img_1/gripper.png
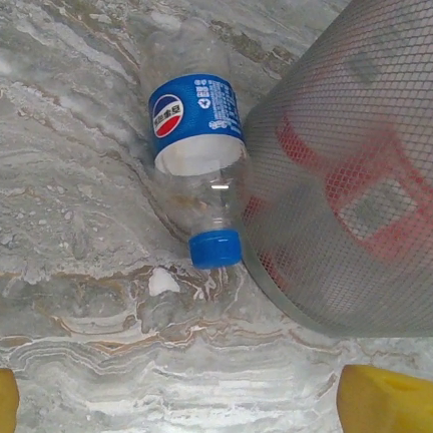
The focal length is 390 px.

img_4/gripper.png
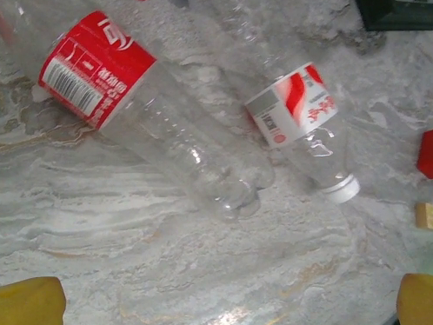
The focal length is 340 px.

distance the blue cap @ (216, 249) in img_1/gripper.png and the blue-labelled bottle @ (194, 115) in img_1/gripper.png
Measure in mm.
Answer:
80
